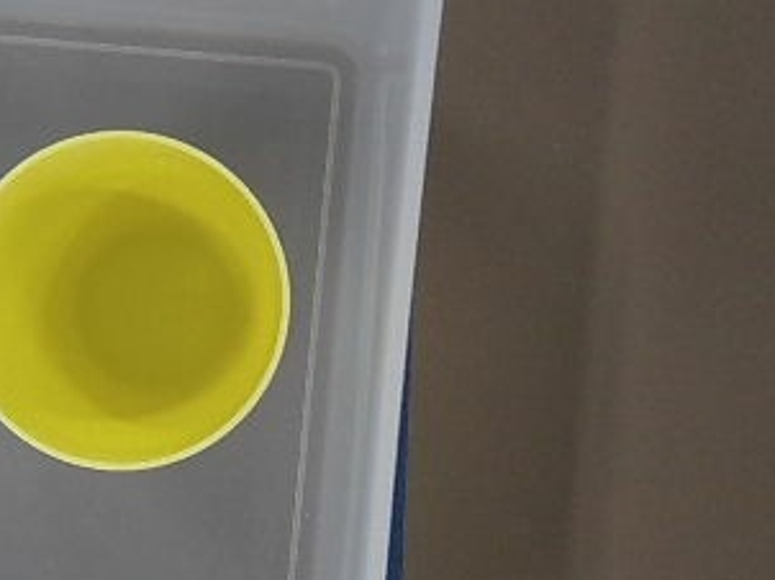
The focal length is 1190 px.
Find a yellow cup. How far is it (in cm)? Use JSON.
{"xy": [121, 273], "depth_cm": 34.8}
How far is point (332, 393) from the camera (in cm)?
35.0
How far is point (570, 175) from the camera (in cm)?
34.9
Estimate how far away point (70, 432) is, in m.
0.296
